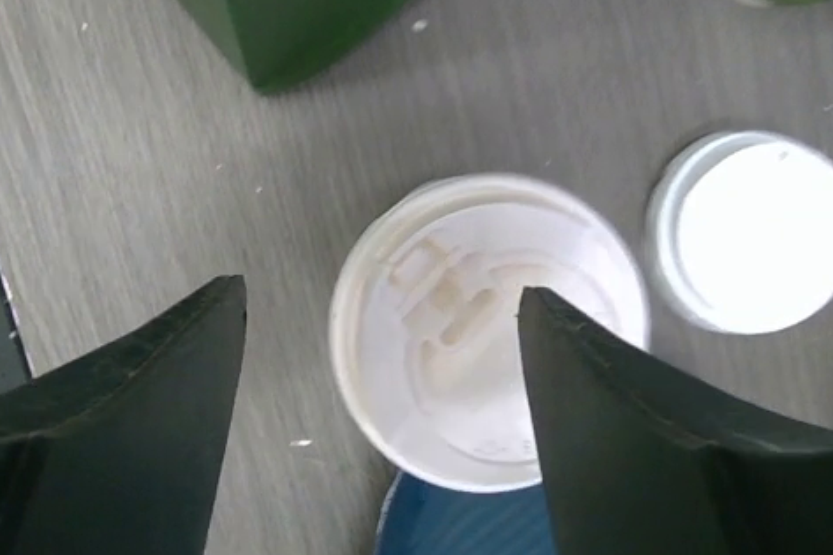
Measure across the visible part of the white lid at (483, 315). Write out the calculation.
Actual size ≈ 8.5 cm
Edges: (380, 449), (575, 199)
Size in pixels = √((575 − 380)² + (449 − 199)²) = 317 px
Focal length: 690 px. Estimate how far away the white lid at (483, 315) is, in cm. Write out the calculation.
Distance from the camera = focal length × actual size ÷ size in pixels = 690 × 8.5 ÷ 317 = 18.5 cm
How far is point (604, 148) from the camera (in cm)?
31.1
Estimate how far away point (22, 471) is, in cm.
6.3
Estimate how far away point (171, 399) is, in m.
0.104
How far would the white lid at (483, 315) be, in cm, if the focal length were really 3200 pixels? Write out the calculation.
Distance from the camera = focal length × actual size ÷ size in pixels = 3200 × 8.5 ÷ 317 = 85.8 cm
